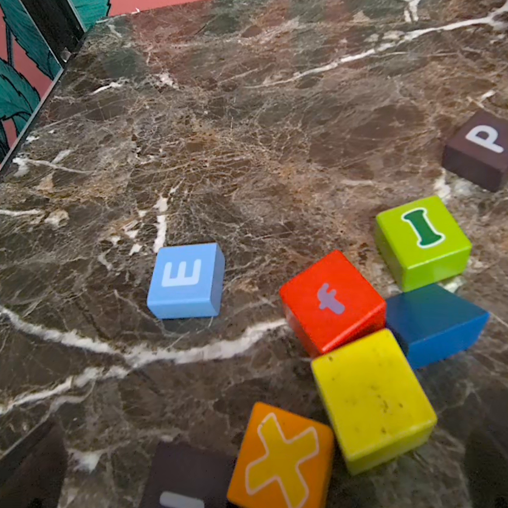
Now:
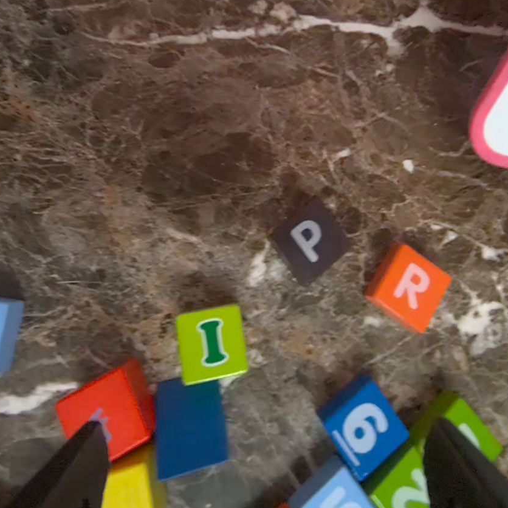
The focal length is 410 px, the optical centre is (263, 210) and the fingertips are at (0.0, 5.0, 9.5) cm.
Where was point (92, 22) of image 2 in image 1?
[249, 80]
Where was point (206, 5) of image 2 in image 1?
[331, 49]
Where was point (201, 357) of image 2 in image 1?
[415, 241]
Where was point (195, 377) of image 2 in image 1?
[414, 272]
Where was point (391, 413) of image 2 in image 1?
out of view
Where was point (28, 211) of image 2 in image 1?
[219, 196]
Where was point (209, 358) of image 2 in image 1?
[424, 241]
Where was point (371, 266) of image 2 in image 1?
out of view
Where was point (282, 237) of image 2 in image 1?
[459, 142]
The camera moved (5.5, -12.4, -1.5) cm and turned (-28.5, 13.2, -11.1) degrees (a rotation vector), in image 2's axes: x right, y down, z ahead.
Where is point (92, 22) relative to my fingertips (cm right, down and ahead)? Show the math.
In image 1: (249, 80)
Lens distortion: small
Without the rotation = (249, 80) rotated by (28.5, -13.2, 11.1) degrees = (188, -239)
Parallax in y = -239 - 22 = -261 px
Pixels from centre = -239 - 210 = -449 px
Depth = (focal length × move down - pixels from centre × move ahead) / parallax = (410 × (-12.4) - (-449) × (-1.5)) / (-261) = (-5084 - 673.5) / (-261) = -5757.5 / (-261) = 22.1 cm
Right of the camera ≈ -9.2 cm
Down from the camera ≈ -9.4 cm
Offset = (right, down, depth) - fingertips = (-9.2, -9.4, 22.1) - (0.0, 5.0, 9.5) = (-9.2, -14.4, 12.6) cm
Between the fingers? no
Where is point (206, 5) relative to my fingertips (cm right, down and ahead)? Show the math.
In image 1: (331, 49)
Lens distortion: small
Without the rotation = (331, 49) rotated by (28.5, -13.2, 11.1) degrees = (309, -249)
Parallax in y = -249 - 5 = -254 px
Pixels from centre = -249 - 210 = -459 px
Depth = (focal length × move down - pixels from centre × move ahead) / parallax = (410 × (-12.4) - (-459) × (-1.5)) / (-254) = (-5084 - 688.5) / (-254) = -5772.5 / (-254) = 22.7 cm
Right of the camera ≈ -3.1 cm
Down from the camera ≈ -10.6 cm
Offset = (right, down, depth) - fingertips = (-3.1, -10.6, 22.7) - (0.0, 5.0, 9.5) = (-3.1, -15.6, 13.2) cm
Between the fingers? no
